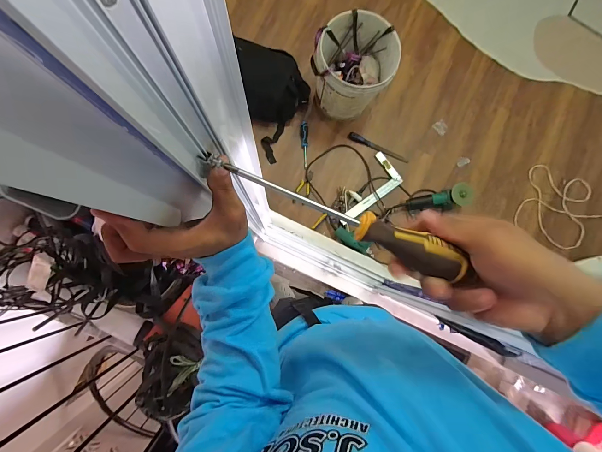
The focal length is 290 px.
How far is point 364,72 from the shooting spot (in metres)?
1.248

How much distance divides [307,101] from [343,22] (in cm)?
33.1

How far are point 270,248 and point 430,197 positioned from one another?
0.753 m

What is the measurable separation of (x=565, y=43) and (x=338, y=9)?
120.3 cm

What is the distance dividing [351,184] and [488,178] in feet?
2.303

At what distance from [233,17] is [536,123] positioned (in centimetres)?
161.1

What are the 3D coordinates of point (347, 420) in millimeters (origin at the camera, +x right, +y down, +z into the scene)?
(37, 154, 232)

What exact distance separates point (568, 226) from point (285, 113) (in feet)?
5.002

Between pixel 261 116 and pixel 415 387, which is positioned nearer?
pixel 415 387

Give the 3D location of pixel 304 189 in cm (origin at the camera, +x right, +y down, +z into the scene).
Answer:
(1.8, -16.6, 133.8)

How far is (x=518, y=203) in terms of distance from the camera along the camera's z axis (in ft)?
4.827

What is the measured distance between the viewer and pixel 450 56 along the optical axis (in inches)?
58.50

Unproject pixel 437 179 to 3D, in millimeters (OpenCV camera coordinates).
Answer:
(668, -229, 1428)

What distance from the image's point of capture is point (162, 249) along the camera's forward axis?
25.2 cm

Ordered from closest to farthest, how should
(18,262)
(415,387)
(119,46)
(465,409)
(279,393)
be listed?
1. (119,46)
2. (465,409)
3. (415,387)
4. (279,393)
5. (18,262)

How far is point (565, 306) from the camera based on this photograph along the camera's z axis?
20.3 cm

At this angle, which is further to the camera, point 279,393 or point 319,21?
point 319,21

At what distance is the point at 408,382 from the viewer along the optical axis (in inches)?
10.42

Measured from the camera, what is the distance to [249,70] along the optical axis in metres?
1.253

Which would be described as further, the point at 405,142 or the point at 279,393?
the point at 405,142

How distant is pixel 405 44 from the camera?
4.877 ft

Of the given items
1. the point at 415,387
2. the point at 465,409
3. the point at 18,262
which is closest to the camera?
the point at 465,409

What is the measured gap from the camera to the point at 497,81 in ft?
5.032
